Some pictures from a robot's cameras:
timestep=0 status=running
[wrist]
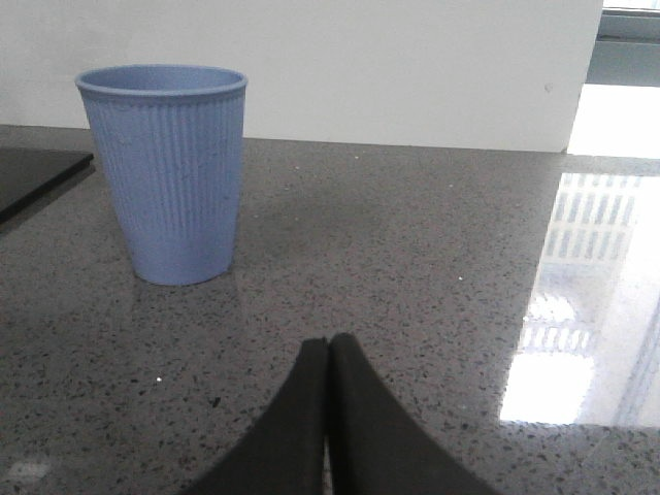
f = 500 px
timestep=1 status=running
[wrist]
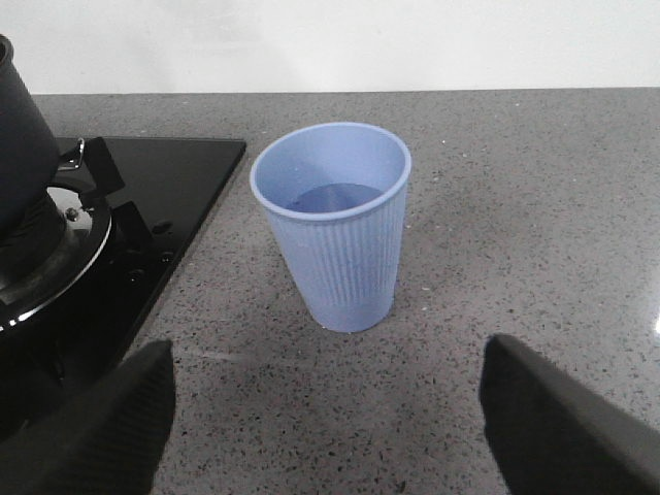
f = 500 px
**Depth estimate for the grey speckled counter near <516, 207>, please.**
15 inches

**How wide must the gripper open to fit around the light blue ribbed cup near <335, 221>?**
3 inches

